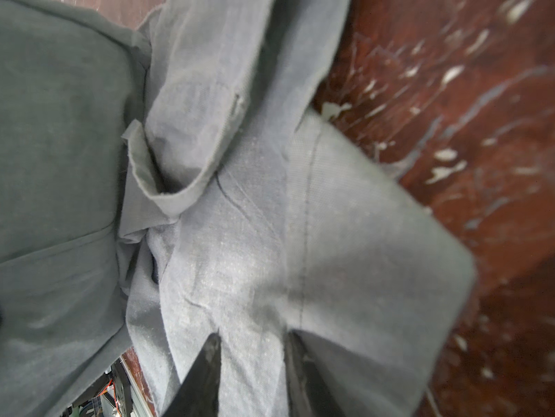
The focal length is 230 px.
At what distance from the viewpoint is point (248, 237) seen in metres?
0.096

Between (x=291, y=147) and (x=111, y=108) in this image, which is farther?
(x=111, y=108)

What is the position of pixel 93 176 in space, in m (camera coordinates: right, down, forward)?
(-0.107, -0.018, 0.124)

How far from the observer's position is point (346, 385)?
0.261 feet

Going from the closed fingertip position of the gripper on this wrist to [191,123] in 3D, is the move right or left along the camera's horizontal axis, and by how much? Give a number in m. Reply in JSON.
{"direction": "left", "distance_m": 0.022}

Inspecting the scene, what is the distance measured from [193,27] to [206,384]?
0.368 feet

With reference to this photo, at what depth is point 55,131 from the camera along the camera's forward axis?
0.343 ft

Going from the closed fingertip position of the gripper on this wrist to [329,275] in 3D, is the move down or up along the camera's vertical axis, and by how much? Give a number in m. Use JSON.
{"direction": "up", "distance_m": 0.031}

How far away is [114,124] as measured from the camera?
129 millimetres

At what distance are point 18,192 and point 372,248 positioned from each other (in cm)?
15.3

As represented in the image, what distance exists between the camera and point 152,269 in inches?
6.38

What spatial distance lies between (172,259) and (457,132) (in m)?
0.131

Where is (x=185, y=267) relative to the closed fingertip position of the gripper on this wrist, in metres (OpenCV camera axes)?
(-0.037, -0.021, 0.028)

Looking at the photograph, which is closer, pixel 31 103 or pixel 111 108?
pixel 31 103

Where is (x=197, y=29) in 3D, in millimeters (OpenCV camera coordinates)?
(-30, -61, 83)

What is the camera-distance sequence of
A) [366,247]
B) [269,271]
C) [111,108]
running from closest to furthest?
1. [366,247]
2. [269,271]
3. [111,108]

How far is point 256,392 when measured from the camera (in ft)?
0.339

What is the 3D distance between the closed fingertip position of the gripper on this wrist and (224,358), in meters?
0.029

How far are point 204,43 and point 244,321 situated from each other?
104 mm

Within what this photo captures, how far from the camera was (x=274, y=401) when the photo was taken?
3.85 inches

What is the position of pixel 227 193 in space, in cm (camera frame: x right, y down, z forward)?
(-2.2, -0.6, 9.9)

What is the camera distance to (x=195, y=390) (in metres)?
0.063

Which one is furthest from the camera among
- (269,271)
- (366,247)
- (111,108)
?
(111,108)

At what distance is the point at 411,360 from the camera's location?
0.225 ft

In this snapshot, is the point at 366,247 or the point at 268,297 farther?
the point at 268,297

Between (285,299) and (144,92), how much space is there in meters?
0.146

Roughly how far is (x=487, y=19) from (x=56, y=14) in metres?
0.162
